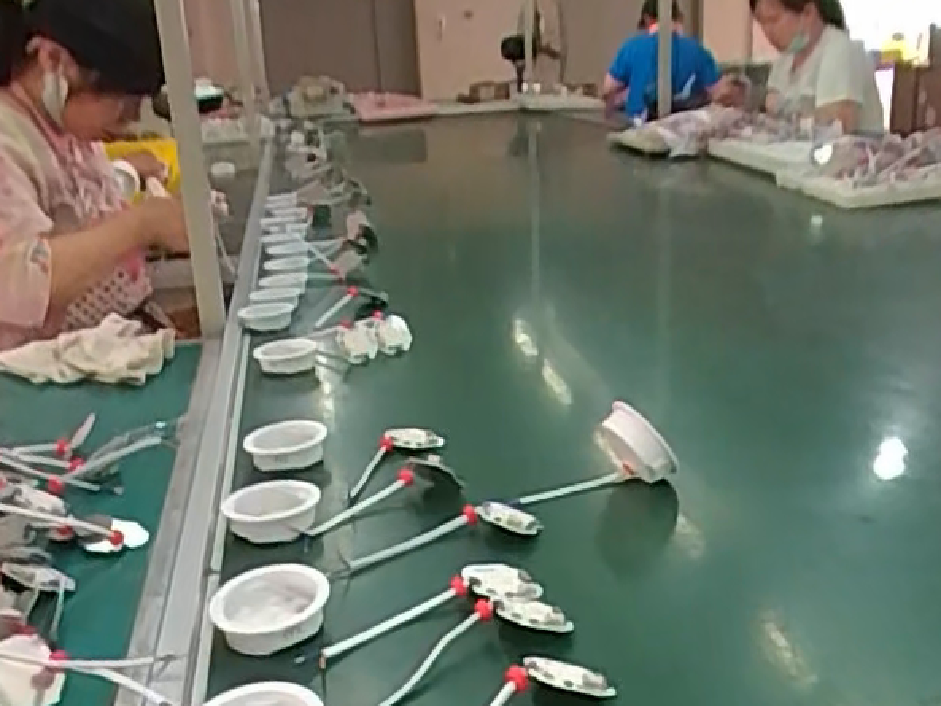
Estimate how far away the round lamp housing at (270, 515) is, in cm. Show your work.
Opposite edges: (220, 508), (321, 498)
Real size ~ 7.8 cm
Size in pixels = sqrt((321 - 220)**2 + (508 - 498)**2) = 101 px
Focal length ~ 990 px
Distance from the camera = focal length * real size / size in pixels = 990 * 7.8 / 101 = 76.5 cm
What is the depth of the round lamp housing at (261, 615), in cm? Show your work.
Opposite edges: (208, 609), (325, 609)
Real size ~ 7.4 cm
Size in pixels = 325 - 208 = 117 px
Distance from the camera = focal length * real size / size in pixels = 990 * 7.4 / 117 = 62.6 cm
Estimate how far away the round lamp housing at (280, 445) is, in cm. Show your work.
Opposite edges: (242, 446), (326, 439)
Real size ~ 7.5 cm
Size in pixels = sqrt((326 - 242)**2 + (446 - 439)**2) = 84 px
Distance from the camera = focal length * real size / size in pixels = 990 * 7.5 / 84 = 88.4 cm
